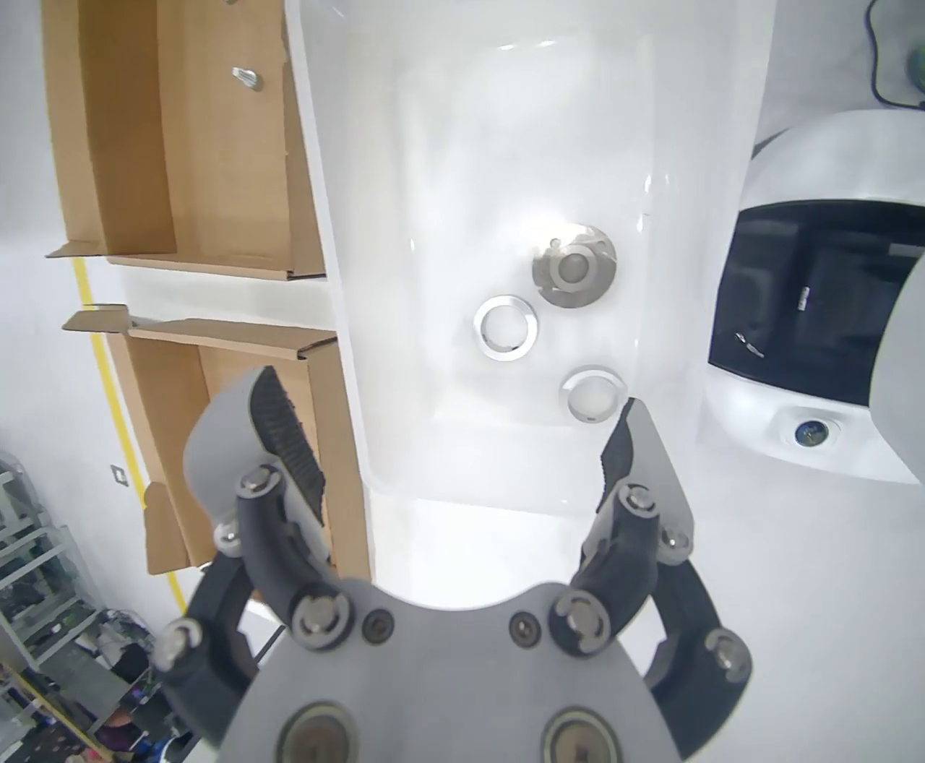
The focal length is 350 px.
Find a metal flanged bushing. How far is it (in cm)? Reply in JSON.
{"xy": [496, 350], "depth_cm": 27.2}
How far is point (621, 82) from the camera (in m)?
0.203
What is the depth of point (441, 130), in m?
0.242
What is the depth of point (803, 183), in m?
0.189
